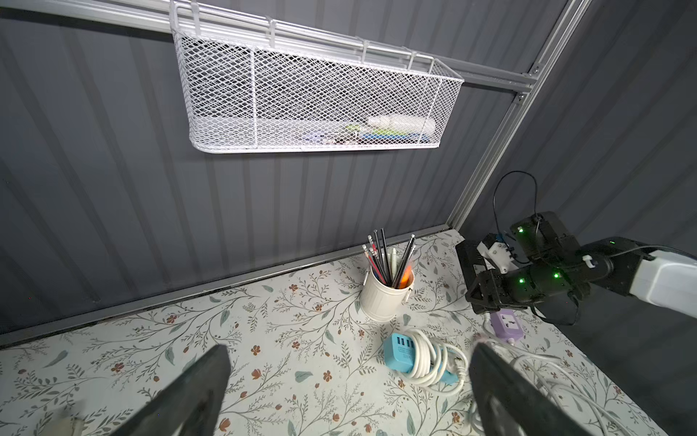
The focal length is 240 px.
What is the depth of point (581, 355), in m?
0.586
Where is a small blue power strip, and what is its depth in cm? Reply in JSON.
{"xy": [398, 347], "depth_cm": 44.7}
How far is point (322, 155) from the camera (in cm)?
49.6
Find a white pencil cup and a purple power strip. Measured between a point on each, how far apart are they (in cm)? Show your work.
White pencil cup: at (381, 298), depth ≈ 50.5 cm
Purple power strip: at (506, 326), depth ≈ 57.2 cm
Difference across the image ≈ 31.4 cm
Depth difference = 57.2 - 50.5 = 6.7 cm
Distance = √(difference across the image² + depth difference²) = √(31.4² + 6.7²) = 32.1 cm
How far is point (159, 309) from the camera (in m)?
0.479
